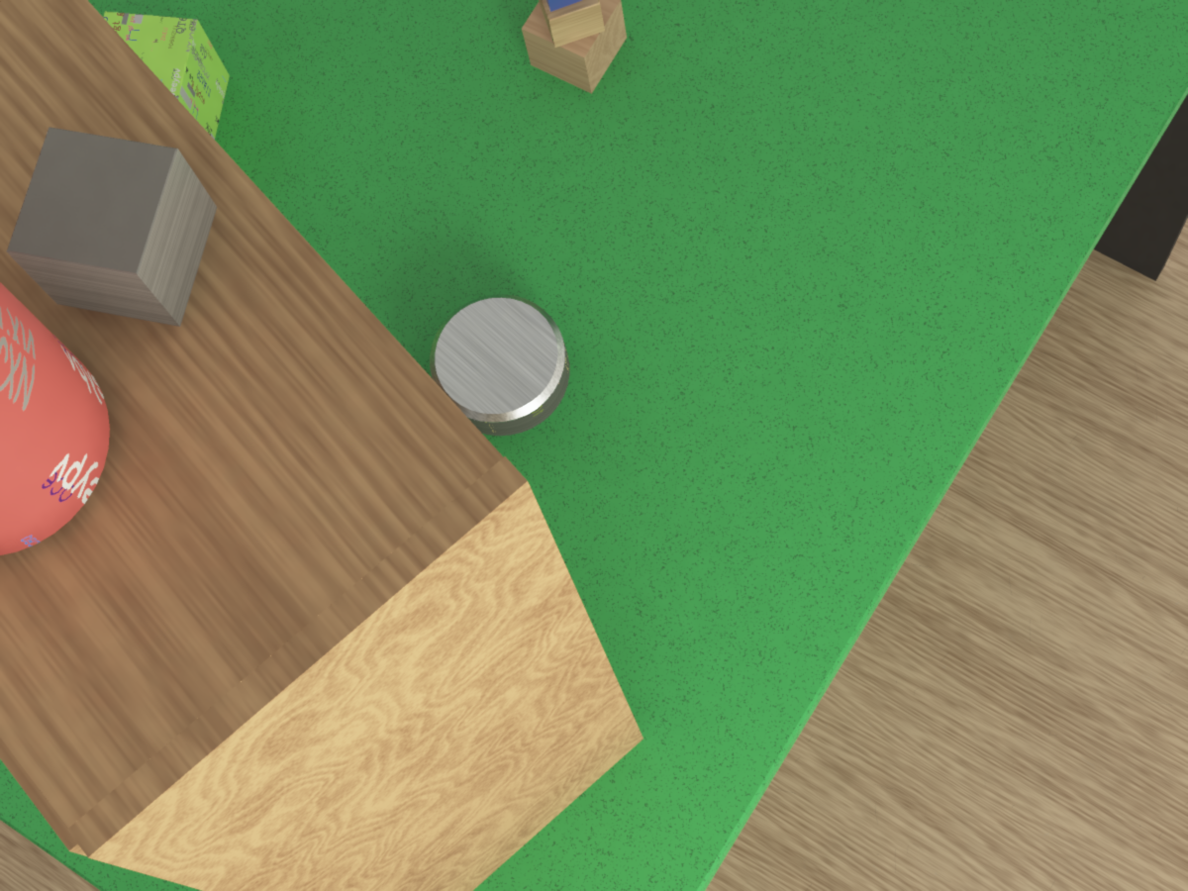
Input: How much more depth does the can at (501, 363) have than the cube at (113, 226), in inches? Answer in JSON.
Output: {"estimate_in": 21.7}
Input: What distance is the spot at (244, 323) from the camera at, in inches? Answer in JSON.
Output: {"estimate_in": 25.4}
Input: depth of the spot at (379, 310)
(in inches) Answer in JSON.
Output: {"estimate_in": 48.0}
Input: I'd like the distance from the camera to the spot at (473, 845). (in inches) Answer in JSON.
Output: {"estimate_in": 39.5}
